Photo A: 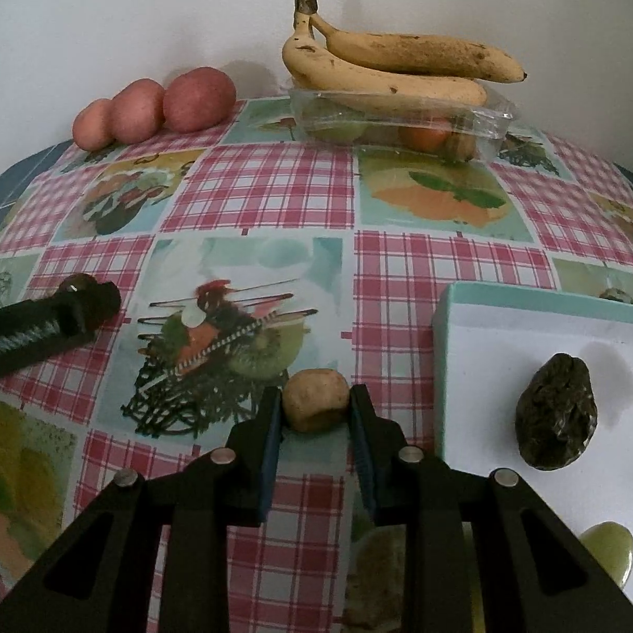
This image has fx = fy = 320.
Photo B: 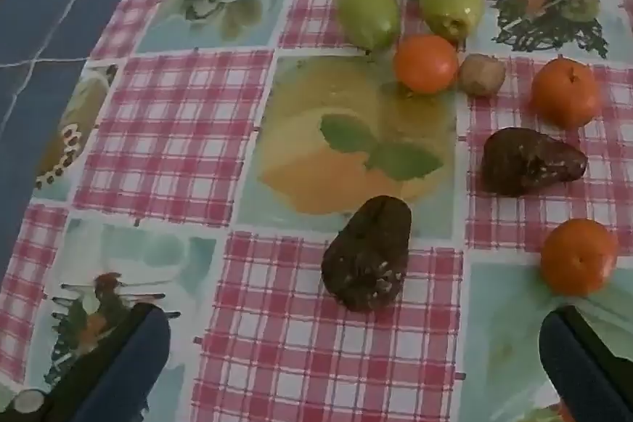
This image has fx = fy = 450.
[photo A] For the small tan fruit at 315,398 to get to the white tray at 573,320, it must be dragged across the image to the right.
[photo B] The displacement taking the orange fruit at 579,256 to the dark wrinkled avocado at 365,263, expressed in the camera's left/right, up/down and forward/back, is 95 mm left, 2 mm down and 11 mm forward.
